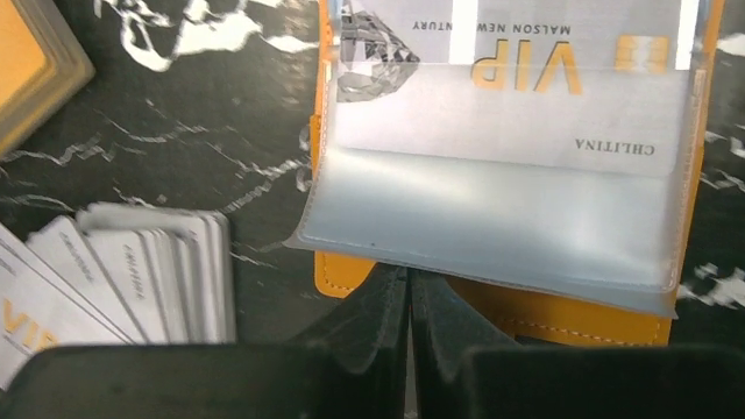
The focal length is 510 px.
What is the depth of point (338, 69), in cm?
13.6
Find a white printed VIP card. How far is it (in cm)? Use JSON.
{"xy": [518, 42], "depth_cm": 12.1}
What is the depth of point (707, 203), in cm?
13.1
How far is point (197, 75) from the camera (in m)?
0.162
